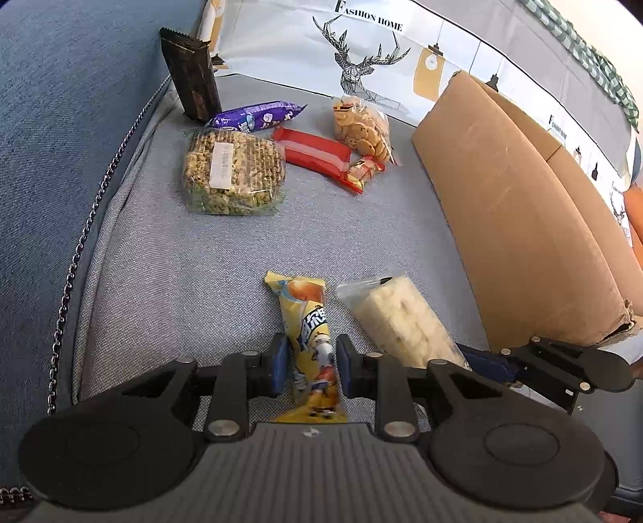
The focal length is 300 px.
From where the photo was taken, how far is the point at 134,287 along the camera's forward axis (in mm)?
155

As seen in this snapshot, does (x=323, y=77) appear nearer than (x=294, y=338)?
No

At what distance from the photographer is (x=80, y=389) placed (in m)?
0.112

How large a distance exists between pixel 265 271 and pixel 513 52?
0.750 meters

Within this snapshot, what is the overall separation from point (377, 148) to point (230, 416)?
0.992ft

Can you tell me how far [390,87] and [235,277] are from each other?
0.476 m

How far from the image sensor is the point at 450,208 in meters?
0.301

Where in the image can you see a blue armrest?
(60, 121)

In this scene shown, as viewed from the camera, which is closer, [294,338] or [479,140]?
[294,338]

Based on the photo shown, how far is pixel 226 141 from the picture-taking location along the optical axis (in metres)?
0.219

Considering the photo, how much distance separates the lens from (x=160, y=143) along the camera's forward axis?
229 millimetres

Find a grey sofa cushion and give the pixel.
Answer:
[169, 258]

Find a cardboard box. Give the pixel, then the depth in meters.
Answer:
(519,225), 0.208 meters

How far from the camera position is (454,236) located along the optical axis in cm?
29.2

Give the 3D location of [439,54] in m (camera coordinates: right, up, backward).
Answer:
(0.254, 0.435, -0.449)

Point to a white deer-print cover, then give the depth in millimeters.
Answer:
(362, 52), 424 millimeters

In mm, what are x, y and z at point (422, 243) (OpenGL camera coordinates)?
(103, 25, -268)

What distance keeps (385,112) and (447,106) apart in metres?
0.121

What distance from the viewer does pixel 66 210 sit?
4.18 inches

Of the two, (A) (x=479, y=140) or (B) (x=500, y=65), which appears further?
(B) (x=500, y=65)

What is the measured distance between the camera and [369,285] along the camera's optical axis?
0.656 feet

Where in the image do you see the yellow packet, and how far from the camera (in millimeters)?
(310,338), 140 millimeters
